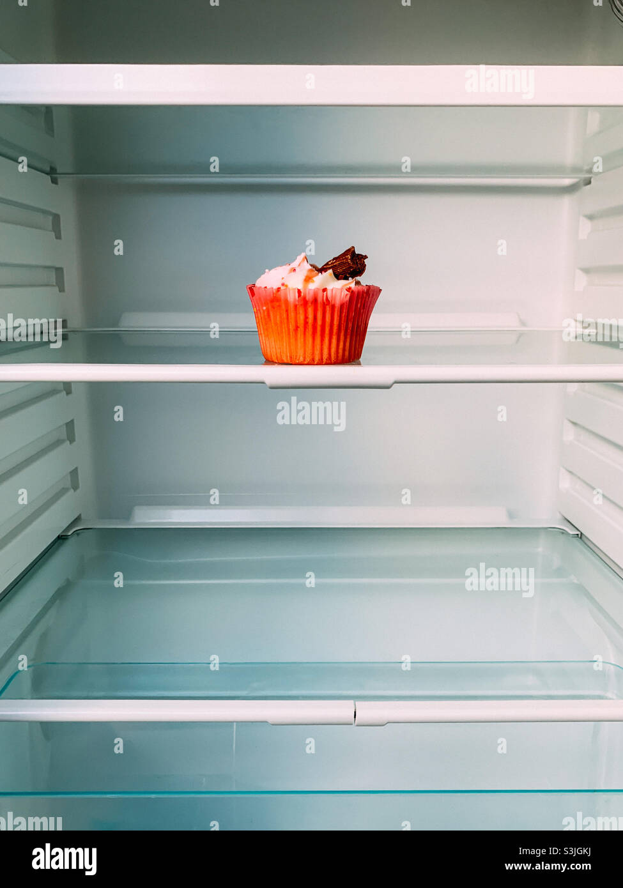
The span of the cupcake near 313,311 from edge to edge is 71 millimetres.
